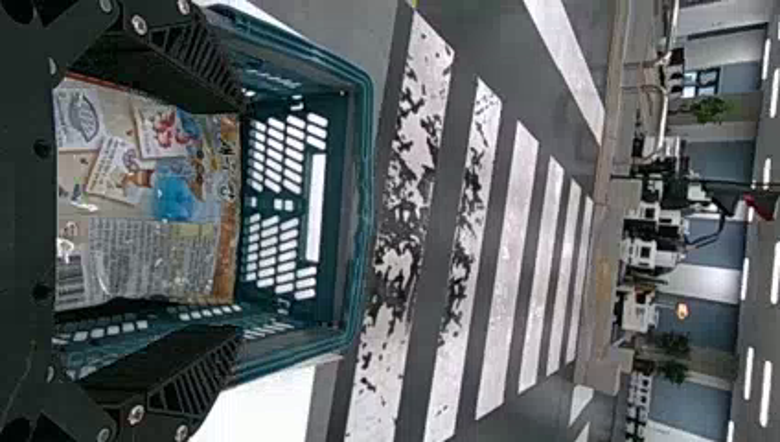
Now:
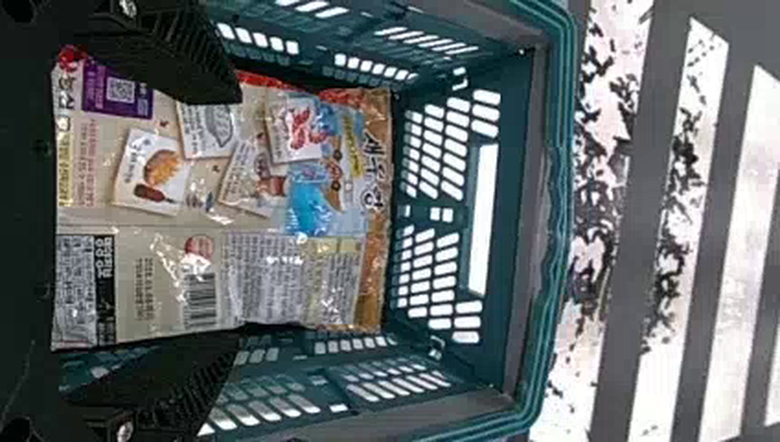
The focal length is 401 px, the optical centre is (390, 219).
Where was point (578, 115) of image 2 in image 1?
[395, 143]
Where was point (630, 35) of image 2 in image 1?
[436, 83]
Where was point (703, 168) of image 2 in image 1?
[484, 194]
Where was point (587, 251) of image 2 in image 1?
[399, 262]
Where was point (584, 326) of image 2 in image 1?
[394, 327]
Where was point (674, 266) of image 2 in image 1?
[463, 273]
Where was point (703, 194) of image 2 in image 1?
[484, 215]
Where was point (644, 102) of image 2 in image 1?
[445, 139]
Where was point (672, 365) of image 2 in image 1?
[459, 354]
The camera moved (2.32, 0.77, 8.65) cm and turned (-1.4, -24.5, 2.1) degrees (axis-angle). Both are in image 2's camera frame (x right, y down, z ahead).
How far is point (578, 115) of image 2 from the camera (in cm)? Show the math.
Same point in image 1: (395, 143)
Lens distortion: small
With the camera's turn undone = (395, 143) rotated by (1.4, 24.5, -2.1) degrees = (576, 121)
Disparity in y = 121 - 115 = 6 px, too small to triangulate
Estimated depth ≈ 156.7 cm
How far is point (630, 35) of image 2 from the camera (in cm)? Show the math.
Same point in image 1: (436, 83)
Lens distortion: small
With the camera's turn undone = (436, 83) rotated by (1.4, 24.5, -2.1) degrees = (626, 44)
Disparity in y = 44 - 35 = 9 px, too small to triangulate
Estimated depth ≈ 167.6 cm
